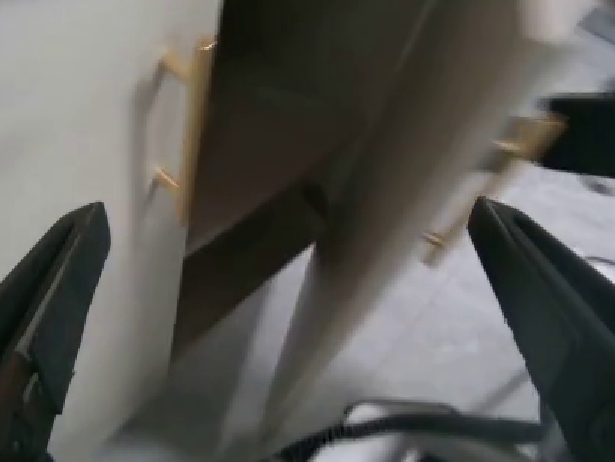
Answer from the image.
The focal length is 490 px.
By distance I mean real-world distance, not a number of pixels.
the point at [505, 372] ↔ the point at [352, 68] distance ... 75.2 centimeters
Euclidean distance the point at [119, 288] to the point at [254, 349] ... 52.4 centimeters
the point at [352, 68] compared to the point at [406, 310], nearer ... the point at [352, 68]
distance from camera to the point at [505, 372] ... 110.0 centimeters
